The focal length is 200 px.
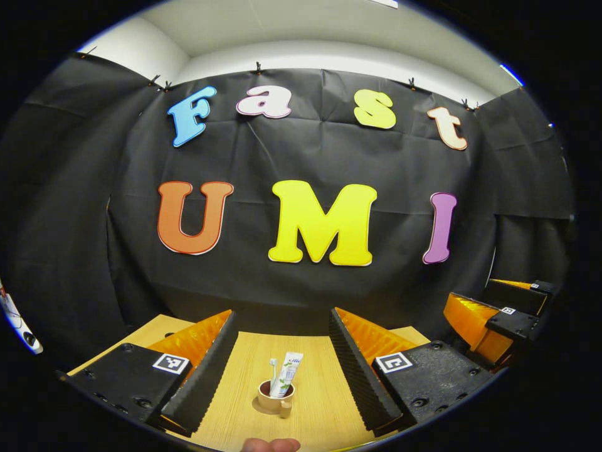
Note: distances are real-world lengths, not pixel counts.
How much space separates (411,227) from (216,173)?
0.71 m

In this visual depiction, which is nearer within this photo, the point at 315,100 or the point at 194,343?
the point at 194,343

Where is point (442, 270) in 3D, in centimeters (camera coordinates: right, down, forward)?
(56.2, 19.6, 62.1)

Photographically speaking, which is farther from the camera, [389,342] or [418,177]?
[418,177]

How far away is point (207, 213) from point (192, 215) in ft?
0.19

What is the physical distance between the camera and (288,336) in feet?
1.95

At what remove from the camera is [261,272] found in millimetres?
608

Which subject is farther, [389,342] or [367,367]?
[389,342]

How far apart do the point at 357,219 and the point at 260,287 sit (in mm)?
398

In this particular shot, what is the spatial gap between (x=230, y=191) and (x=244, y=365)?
61.3cm

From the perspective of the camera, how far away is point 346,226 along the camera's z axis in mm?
622

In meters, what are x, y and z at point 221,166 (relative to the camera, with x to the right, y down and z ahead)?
(-0.275, -0.241, 0.629)

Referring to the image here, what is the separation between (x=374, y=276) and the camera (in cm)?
61.2

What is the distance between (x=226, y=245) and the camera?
605 millimetres

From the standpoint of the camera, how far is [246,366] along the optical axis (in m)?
0.39

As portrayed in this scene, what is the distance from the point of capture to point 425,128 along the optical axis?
64.3 centimetres

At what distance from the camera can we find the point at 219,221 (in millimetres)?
611
